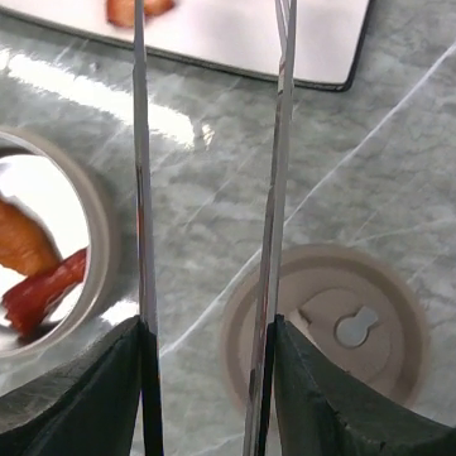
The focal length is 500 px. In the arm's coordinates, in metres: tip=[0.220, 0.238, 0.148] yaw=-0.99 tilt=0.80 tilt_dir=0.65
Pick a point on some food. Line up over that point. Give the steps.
Food: at (8, 236)
Spot straight below the gripper: (234, 284)
Offset right in the picture: about -0.122 m
Offset up in the picture: about 0.026 m
Picture right, in the arm's axes = (cos(yaw), sin(yaw)) = (cos(-0.99), sin(-0.99)) = (0.549, -0.836)
Picture up, in the arm's axes = (-sin(yaw), cos(yaw)) = (0.836, 0.549)
Move = offset right * picture right + offset up * picture up = -0.122 * (0.549, -0.836) + 0.026 * (0.836, 0.549) = (-0.045, 0.116) m
Goal = tip + move = (0.220, 0.238) + (-0.045, 0.116) = (0.175, 0.354) m
Distance to move = sqrt((-0.045)^2 + 0.116^2) = 0.124 m
Lined up before moving (within 0.02 m)? 0.124 >= 0.02, so no
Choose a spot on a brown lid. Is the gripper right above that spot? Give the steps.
Brown lid: at (342, 297)
Spot straight below the gripper: (234, 284)
Offset right in the picture: about 0.058 m
Offset up in the picture: about -0.006 m
Picture right, in the arm's axes = (cos(yaw), sin(yaw)) = (cos(-0.99), sin(-0.99)) = (0.549, -0.836)
Picture up, in the arm's axes = (-sin(yaw), cos(yaw)) = (0.836, 0.549)
Move = offset right * picture right + offset up * picture up = 0.058 * (0.549, -0.836) + (-0.006) * (0.836, 0.549) = (0.027, -0.052) m
Goal = tip + move = (0.220, 0.238) + (0.027, -0.052) = (0.247, 0.186) m
Distance to move = sqrt(0.027^2 + (-0.052)^2) = 0.059 m
Lined up (within 0.02 m)? 0.059 >= 0.02, so no
